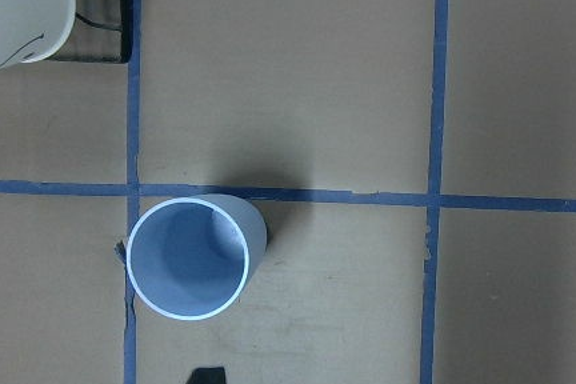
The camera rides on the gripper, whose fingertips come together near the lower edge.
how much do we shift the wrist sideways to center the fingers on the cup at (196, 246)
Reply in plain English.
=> For the cup at (196, 246): 141 millimetres left.
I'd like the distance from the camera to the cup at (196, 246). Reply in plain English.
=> Around 476 millimetres.
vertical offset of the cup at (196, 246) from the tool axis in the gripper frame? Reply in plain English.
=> Move the gripper 42 millimetres down.
